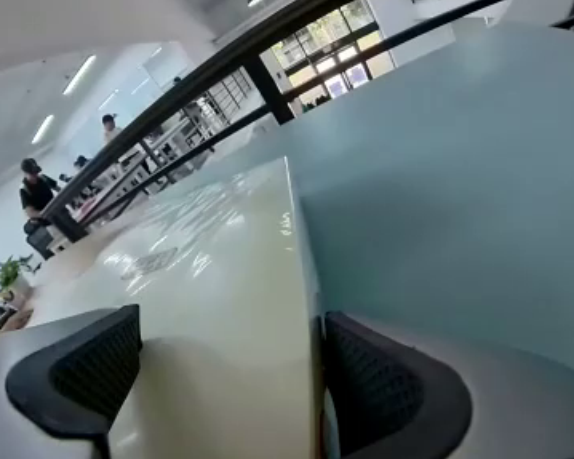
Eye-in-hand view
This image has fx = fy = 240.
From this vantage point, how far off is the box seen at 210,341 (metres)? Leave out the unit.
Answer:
0.091
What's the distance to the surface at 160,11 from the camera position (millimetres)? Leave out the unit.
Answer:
2612
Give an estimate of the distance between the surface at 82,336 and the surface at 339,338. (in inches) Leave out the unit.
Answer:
3.1
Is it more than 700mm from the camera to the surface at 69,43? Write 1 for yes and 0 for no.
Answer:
1
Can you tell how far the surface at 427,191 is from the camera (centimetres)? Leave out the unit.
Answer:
23.0
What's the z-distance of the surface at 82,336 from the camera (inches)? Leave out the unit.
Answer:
2.1
